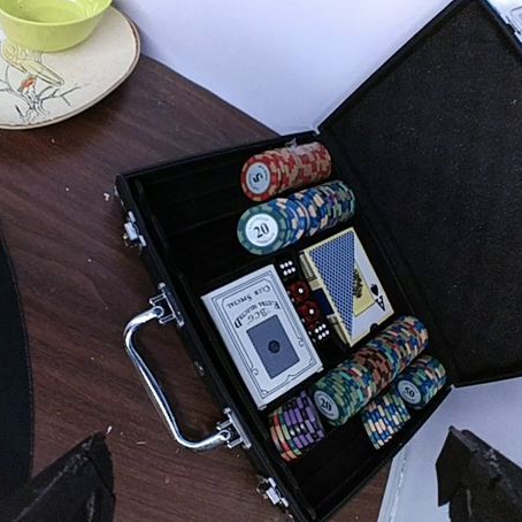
Q: Is the green bowl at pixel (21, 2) right of the gripper or left of it?
A: left
Q: Does the plate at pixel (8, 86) lie left or right of the jaws?
A: left
Q: how far left or right do the fingers have to go to be in line with the black hinged case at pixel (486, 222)
(in inches)
A: 6.8 to the right
Q: What distance along the pointing axis separates the jaws from the plate? (in inches) Digits only.
A: 9.0
